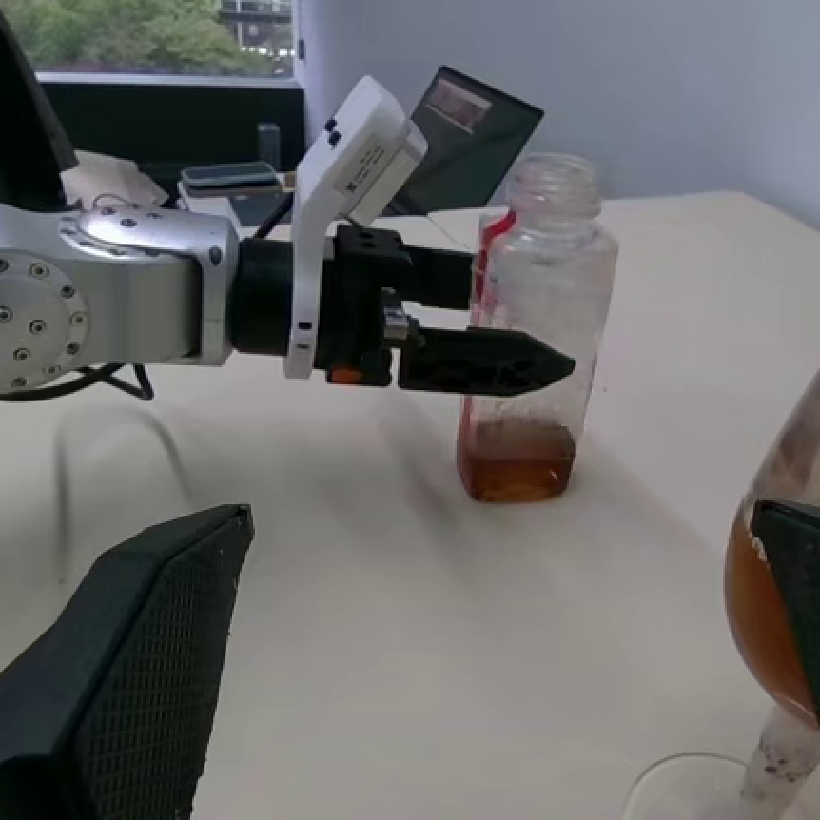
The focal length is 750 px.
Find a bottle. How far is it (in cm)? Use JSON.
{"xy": [539, 326], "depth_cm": 32.6}
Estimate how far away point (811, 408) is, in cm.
16.0
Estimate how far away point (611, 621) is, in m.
0.32
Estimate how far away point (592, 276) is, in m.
0.32
